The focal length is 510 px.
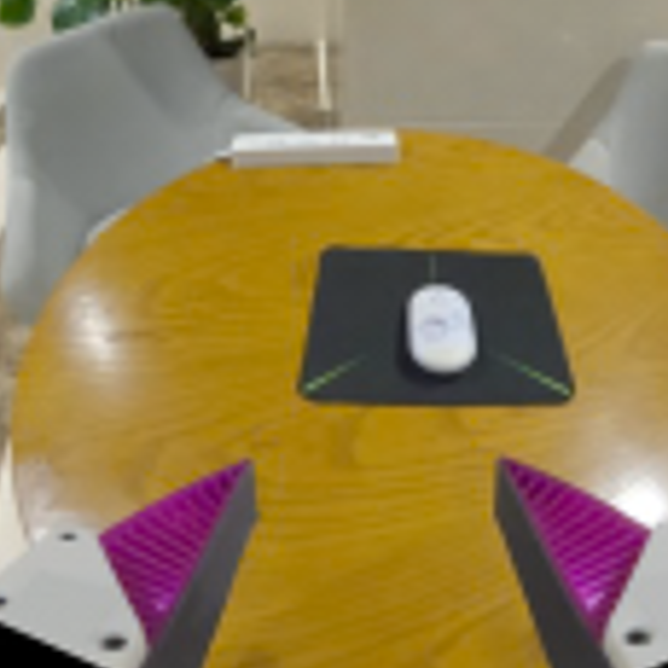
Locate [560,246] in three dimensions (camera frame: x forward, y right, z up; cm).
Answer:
(55.9, 27.0, 10.0)

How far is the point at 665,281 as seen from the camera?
20.19 inches

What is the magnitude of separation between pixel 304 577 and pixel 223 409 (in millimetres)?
165

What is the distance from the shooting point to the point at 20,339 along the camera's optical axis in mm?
1509

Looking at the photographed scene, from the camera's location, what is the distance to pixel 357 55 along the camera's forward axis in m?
1.00

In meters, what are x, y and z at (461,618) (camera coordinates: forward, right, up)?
(0.314, 0.085, -0.207)

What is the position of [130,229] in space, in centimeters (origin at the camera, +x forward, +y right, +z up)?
(61.2, -26.5, 12.8)

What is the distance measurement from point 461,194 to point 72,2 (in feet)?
4.13

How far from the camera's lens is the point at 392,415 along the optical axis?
0.43 meters

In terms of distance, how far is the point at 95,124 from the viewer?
1.06 m

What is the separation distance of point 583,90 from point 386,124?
1.726 feet

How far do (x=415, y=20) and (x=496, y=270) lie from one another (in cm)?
72.7

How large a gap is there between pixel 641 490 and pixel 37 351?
0.60 meters

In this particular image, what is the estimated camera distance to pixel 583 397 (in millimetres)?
424

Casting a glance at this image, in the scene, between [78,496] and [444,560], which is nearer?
[444,560]

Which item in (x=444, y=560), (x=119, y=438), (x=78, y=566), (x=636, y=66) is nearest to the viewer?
(x=78, y=566)

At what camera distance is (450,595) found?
32.7cm

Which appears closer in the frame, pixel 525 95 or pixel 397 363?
pixel 397 363

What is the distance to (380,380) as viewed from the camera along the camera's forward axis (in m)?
0.45

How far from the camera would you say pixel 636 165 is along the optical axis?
994 millimetres

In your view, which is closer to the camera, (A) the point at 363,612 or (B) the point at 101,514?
(A) the point at 363,612

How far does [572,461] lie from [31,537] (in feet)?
1.52

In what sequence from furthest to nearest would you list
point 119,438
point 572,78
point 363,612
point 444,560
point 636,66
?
point 572,78 → point 636,66 → point 119,438 → point 444,560 → point 363,612
